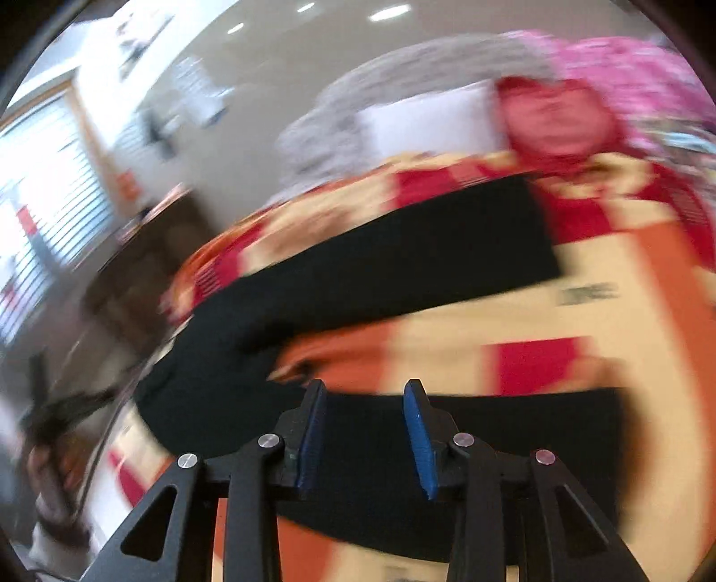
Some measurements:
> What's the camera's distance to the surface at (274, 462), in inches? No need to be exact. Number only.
3
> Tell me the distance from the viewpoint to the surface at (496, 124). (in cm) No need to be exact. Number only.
57
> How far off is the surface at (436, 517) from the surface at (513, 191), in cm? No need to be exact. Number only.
28
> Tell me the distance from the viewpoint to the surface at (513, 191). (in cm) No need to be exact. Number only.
22
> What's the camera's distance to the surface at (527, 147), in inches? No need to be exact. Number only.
21
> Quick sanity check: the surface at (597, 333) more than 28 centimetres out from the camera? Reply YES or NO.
NO.
